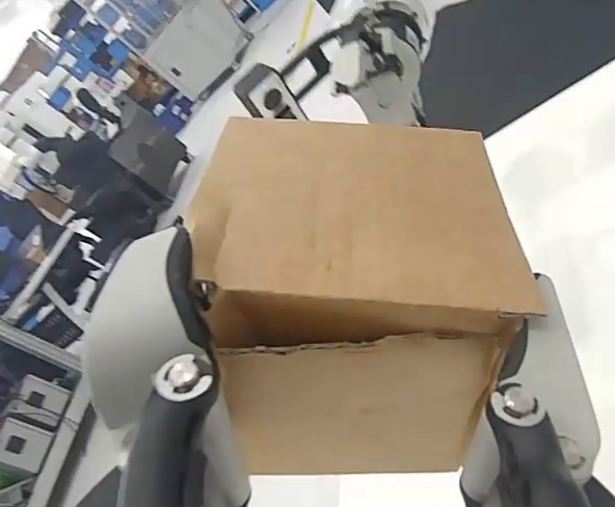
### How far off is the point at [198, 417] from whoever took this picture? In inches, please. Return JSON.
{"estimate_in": 3.3}

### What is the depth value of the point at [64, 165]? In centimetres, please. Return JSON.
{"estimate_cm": 420.2}

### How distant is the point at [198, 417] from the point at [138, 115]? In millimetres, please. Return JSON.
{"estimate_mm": 5407}

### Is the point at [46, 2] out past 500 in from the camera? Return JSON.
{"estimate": false}

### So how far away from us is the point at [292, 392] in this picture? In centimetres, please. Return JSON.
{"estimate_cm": 11.4}

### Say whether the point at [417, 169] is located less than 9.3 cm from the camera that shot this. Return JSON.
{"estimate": false}

